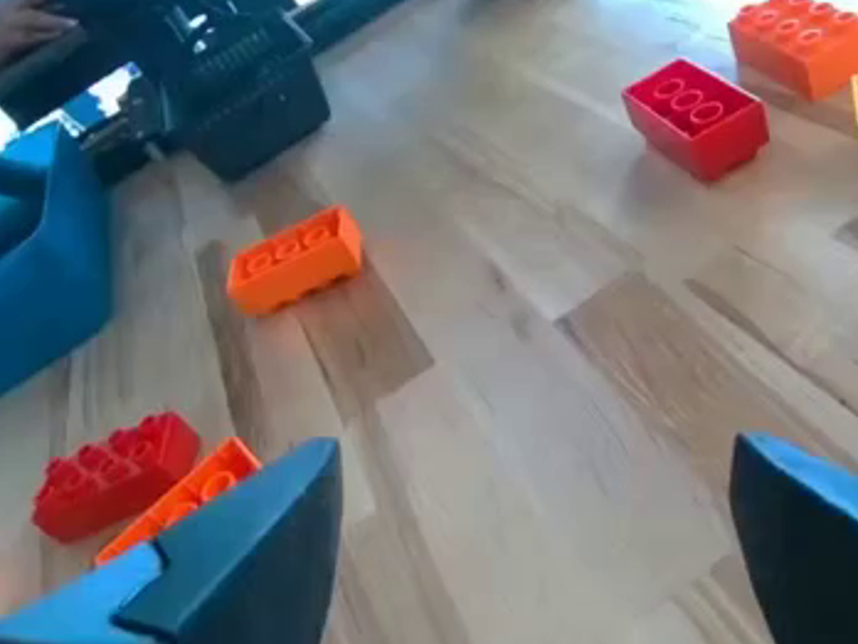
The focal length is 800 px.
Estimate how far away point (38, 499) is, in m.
0.33
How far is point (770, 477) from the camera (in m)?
0.09
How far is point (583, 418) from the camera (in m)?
0.26
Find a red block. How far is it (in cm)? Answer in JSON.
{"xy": [696, 117], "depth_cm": 32.4}
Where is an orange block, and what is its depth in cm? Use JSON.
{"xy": [309, 255], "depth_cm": 37.8}
